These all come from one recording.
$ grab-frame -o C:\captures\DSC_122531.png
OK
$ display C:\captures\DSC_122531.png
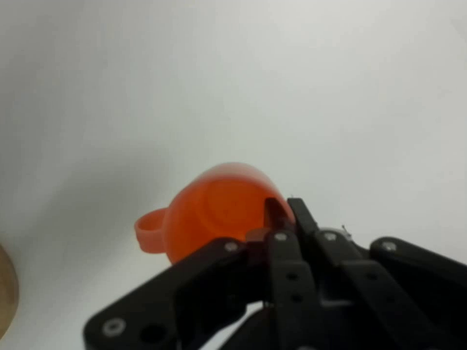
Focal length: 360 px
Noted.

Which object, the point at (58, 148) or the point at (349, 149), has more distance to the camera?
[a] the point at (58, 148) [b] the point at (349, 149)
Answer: [b] the point at (349, 149)
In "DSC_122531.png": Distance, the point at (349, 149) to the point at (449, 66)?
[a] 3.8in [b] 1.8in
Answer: [a] 3.8in
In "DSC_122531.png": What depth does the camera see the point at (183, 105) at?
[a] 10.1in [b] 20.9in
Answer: [a] 10.1in
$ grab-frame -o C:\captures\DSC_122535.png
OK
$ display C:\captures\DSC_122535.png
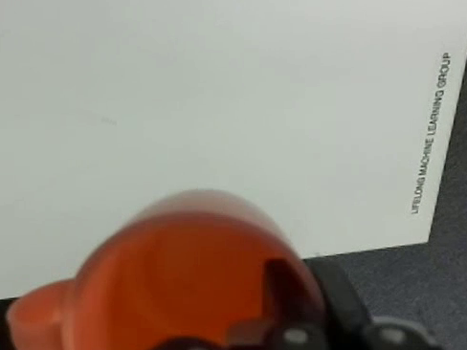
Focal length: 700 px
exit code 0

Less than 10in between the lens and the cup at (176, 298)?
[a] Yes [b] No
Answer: [a] Yes
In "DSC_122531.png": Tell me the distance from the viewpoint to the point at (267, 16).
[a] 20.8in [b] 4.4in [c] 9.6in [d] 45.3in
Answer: [c] 9.6in
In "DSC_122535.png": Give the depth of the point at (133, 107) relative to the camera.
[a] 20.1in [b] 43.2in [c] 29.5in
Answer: [a] 20.1in
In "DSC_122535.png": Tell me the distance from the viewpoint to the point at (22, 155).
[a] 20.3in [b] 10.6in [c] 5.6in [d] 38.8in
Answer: [a] 20.3in
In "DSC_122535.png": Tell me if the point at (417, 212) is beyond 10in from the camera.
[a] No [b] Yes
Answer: [b] Yes
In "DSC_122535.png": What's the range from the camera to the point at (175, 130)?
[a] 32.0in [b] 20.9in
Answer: [b] 20.9in
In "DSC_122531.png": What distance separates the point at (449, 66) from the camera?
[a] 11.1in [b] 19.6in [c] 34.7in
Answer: [a] 11.1in
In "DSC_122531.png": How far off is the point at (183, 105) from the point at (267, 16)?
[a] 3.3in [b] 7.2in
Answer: [a] 3.3in
